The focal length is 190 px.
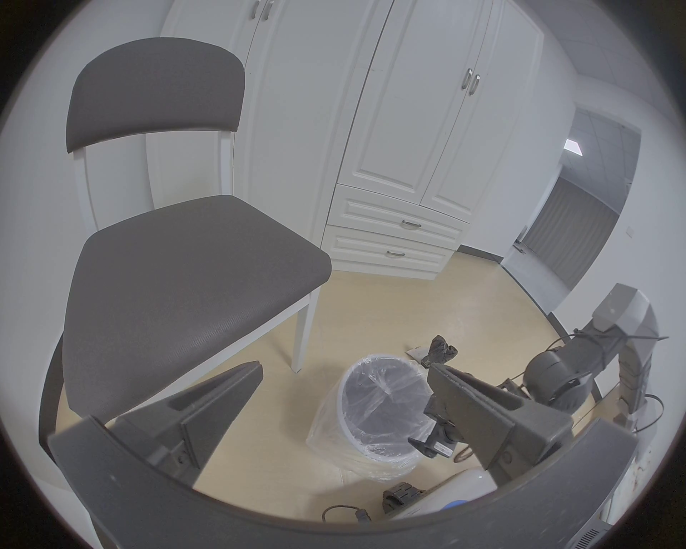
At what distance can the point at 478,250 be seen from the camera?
6.005ft

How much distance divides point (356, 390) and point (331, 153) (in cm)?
74.3

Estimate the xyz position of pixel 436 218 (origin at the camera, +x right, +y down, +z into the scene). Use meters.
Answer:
(0.473, -0.286, 0.847)

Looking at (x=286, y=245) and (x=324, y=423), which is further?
(x=324, y=423)

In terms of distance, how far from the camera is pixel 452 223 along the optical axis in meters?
0.88

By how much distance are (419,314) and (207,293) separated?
0.92m

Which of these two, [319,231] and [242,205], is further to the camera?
[319,231]

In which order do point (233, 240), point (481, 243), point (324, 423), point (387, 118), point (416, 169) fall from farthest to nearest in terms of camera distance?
point (481, 243)
point (416, 169)
point (387, 118)
point (324, 423)
point (233, 240)

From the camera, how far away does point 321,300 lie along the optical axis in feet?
2.69

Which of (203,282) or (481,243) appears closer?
(203,282)

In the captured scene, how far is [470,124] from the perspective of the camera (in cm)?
54.8

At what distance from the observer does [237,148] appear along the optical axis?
0.53 m

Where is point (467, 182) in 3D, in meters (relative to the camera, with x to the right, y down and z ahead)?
(0.607, -0.450, 0.736)

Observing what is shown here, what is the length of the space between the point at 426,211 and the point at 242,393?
93.7cm

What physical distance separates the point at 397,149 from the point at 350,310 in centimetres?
69.3

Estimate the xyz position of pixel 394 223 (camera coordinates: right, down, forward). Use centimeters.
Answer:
(24.4, -24.2, 83.6)

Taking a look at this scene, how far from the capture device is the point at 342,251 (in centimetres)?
90.9

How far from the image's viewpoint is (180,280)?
0.582ft

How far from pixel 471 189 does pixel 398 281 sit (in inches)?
25.40

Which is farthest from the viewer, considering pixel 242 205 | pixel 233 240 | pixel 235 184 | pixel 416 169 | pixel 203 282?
pixel 416 169

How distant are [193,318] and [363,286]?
2.773 ft

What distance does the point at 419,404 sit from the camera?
0.35 metres

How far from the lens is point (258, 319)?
7.44 inches
